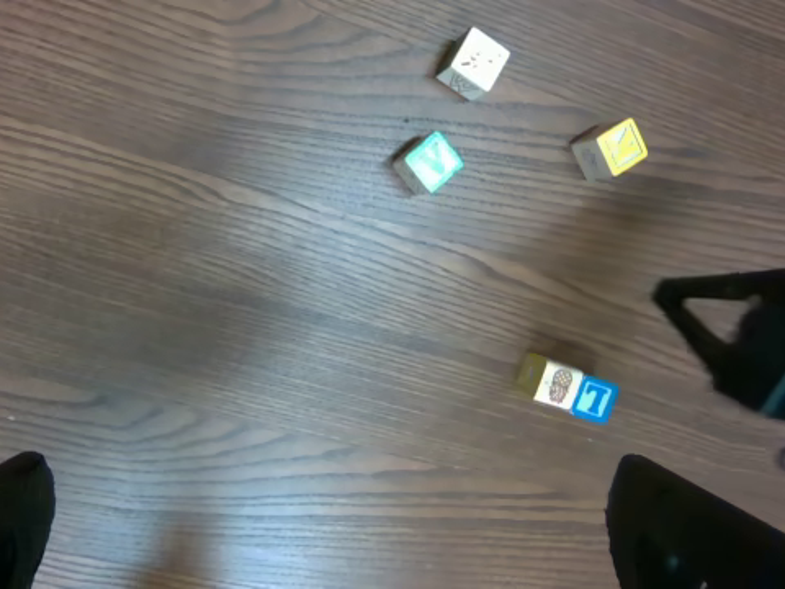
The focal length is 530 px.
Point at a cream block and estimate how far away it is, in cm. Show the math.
Pixel: (471, 64)
Opposite edges: (452, 51), (494, 79)
Size in pixels = √((494 − 452)² + (79 − 51)²) = 50 px
Physical size ≈ 3.3 cm
Depth = focal length × physical size / size in pixels = 530 × 3.3 / 50 = 35.0 cm
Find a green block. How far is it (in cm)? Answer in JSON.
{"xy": [430, 162], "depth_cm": 34.1}
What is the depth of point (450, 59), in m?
0.342
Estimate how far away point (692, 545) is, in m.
0.069
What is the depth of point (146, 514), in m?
0.377
